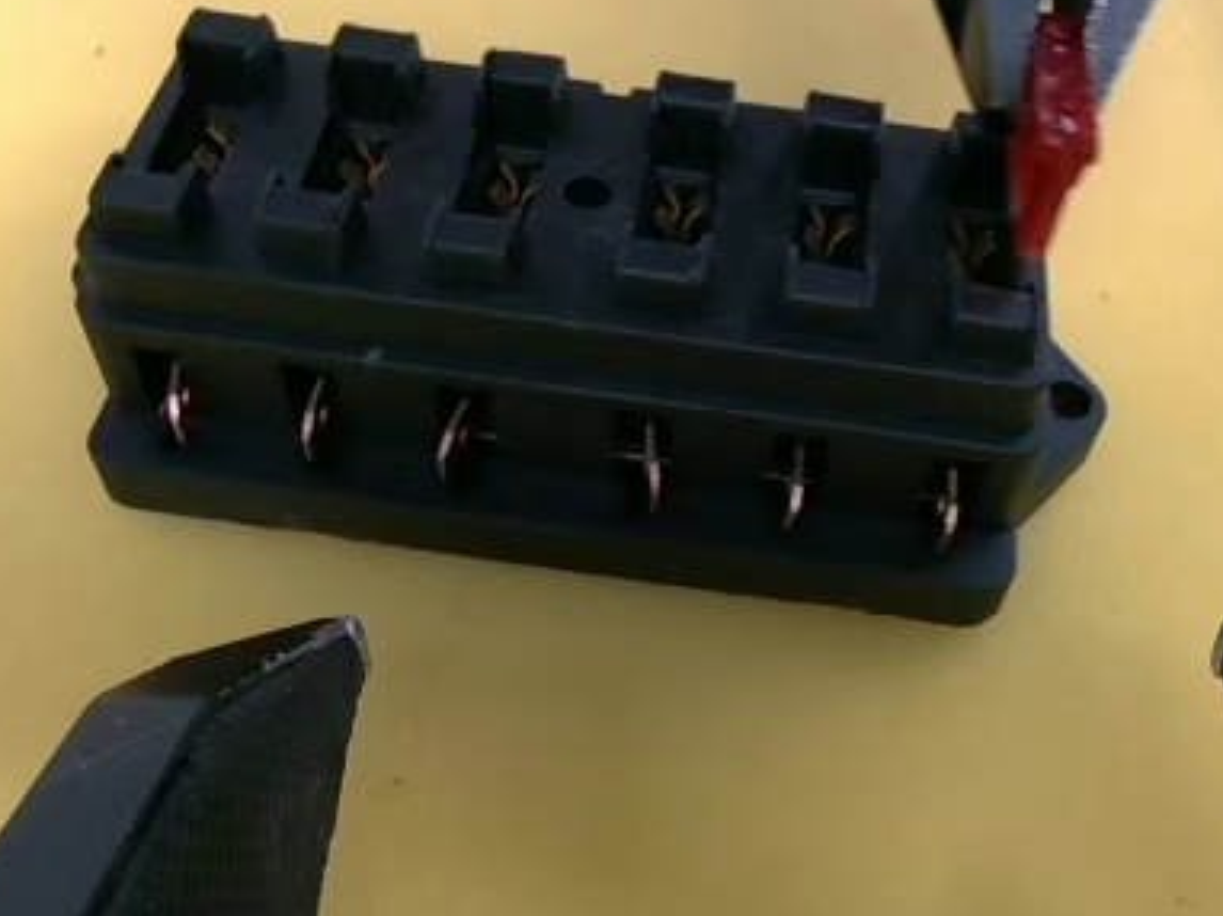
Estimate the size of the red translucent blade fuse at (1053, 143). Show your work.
Actual size: about 1.8 cm
Opposite edges: (1053, 14), (1053, 229)
Size in the image = 229 - 14 = 215 px
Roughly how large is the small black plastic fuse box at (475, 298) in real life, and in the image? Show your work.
Actual size: about 10.5 cm
Opposite edges: (78, 242), (1092, 387)
Size in the image = sqrt((1092 - 78)^2 + (387 - 242)^2) = 1024 px
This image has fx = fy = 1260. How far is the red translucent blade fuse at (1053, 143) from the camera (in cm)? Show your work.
Depth = focal length * actual size / size in the image = 1260 * 1.8 / 215 = 10.5 cm
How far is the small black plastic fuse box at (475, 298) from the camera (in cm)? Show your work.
Depth = focal length * actual size / size in the image = 1260 * 10.5 / 1024 = 12.9 cm
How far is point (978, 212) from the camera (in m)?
0.12
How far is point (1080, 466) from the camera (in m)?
0.14
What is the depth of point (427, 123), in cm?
13.2
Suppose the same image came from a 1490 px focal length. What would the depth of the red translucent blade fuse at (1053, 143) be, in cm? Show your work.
Depth = focal length * actual size / size in the image = 1490 * 1.8 / 215 = 12.5 cm
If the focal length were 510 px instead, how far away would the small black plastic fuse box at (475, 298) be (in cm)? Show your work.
Depth = focal length * actual size / size in the image = 510 * 10.5 / 1024 = 5.2 cm
